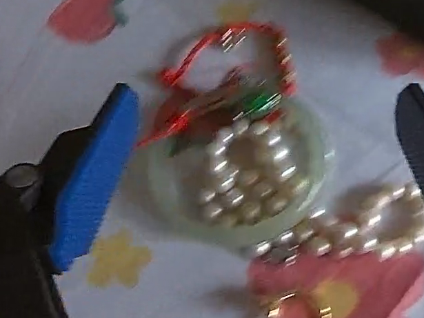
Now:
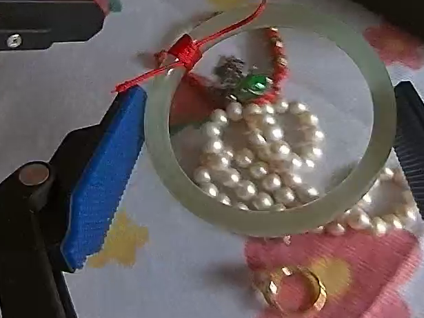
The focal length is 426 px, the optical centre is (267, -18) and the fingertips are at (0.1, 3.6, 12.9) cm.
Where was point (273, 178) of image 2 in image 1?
[278, 198]
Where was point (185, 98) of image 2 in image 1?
[189, 117]
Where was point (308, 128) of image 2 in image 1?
[316, 147]
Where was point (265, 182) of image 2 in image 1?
[270, 202]
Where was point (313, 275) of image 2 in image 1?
[316, 299]
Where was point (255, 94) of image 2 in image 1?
[262, 113]
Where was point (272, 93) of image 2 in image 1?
[279, 110]
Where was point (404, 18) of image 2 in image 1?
[418, 26]
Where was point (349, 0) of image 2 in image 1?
[362, 8]
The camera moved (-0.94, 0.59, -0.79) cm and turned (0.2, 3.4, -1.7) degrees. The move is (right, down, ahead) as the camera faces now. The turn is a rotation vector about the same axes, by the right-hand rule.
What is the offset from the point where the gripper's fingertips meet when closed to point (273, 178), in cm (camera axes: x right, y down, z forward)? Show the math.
Same point in image 1: (278, 198)
Lens distortion: large, but it has little effect on this depth
Corrected for the turn = (278, 198) rotated by (-0.2, -3.4, 1.7) degrees = (246, 200)
Parallax in x = 246 - 273 = -27 px
Pixels from centre = 246 - 267 = -21 px
Depth = (focal length · move right - pixels from centre · move ahead) / parallax = (426 · (-0.94) - (-21) · (-0.79)) / (-27) = (-400.44 - 16.59) / (-27) = -417.03 / (-27) = 15.4 cm
Right of the camera ≈ 0.2 cm
Down from the camera ≈ 7.7 cm
Offset = (right, down, depth) - fingertips = (0.2, 7.7, 15.4) - (0.1, 3.6, 12.9) = (0.1, 4.1, 2.5) cm
Between the fingers? no
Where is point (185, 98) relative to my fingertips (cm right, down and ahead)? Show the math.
Same point in image 1: (189, 117)
Lens distortion: small
Corrected for the turn = (189, 117) rotated by (-0.2, -3.4, 1.7) degrees = (158, 118)
Parallax in x = 158 - 185 = -27 px
Pixels from centre = 158 - 267 = -109 px
Depth = (focal length · move right - pixels from centre · move ahead) / parallax = (426 · (-0.94) - (-109) · (-0.79)) / (-27) = (-400.44 - 86.11) / (-27) = -486.55 / (-27) = 18.0 cm
Right of the camera ≈ -3.6 cm
Down from the camera ≈ 5.1 cm
Offset = (right, down, depth) - fingertips = (-3.6, 5.1, 18.0) - (0.1, 3.6, 12.9) = (-3.7, 1.5, 5.1) cm
Between the fingers? no
